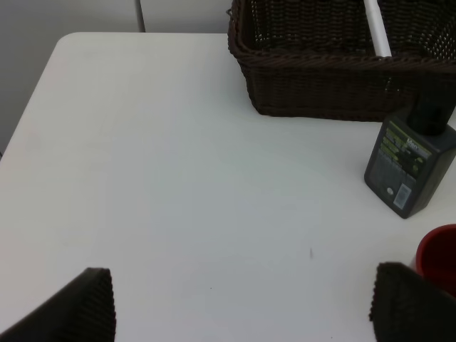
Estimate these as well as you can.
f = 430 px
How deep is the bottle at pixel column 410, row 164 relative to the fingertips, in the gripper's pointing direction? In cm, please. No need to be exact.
28 cm
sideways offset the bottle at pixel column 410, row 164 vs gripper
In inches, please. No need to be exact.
right by 7 in
